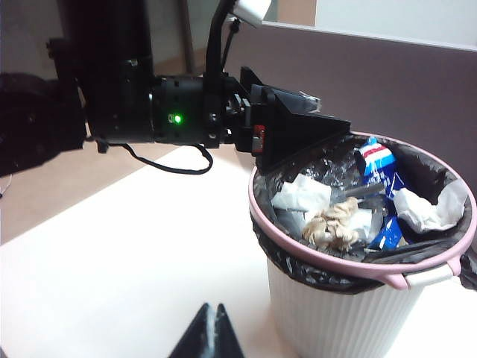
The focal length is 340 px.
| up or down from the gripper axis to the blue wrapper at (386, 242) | down |
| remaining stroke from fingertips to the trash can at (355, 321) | 17.6 centimeters |
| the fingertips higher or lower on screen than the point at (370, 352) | higher |
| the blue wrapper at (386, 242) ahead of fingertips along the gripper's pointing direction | 19.5 centimeters |
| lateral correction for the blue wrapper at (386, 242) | right |
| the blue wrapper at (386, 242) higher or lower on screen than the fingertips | higher |
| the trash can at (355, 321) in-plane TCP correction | 12.8 centimeters to the right / 24.6 centimeters down |
